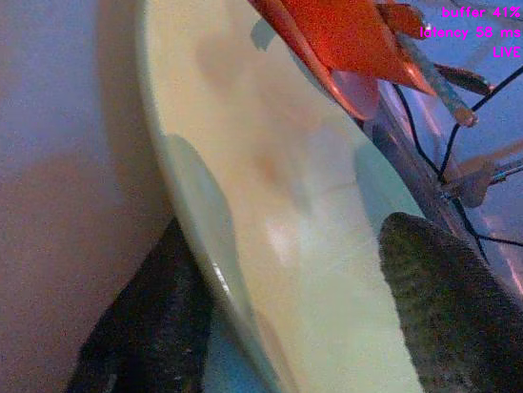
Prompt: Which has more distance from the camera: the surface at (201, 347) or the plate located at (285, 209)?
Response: plate located at (285, 209)

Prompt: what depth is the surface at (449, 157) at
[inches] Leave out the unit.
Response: 22.7

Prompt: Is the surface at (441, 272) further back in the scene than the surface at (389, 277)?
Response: No.

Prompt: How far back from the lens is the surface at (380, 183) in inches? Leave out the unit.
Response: 9.8

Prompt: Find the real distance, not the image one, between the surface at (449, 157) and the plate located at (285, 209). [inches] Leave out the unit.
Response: 20.0

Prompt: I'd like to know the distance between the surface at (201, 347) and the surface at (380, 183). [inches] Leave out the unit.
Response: 8.0

